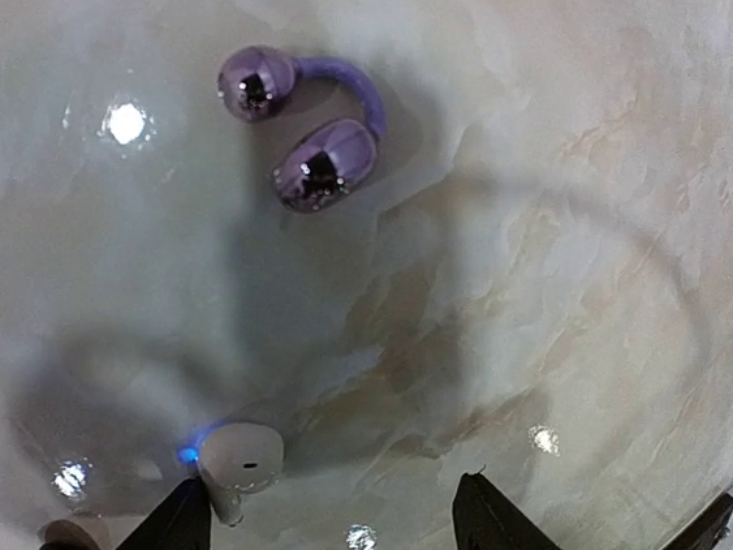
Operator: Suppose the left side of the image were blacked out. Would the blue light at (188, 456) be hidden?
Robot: yes
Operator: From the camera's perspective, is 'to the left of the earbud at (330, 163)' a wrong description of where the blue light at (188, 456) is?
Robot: no
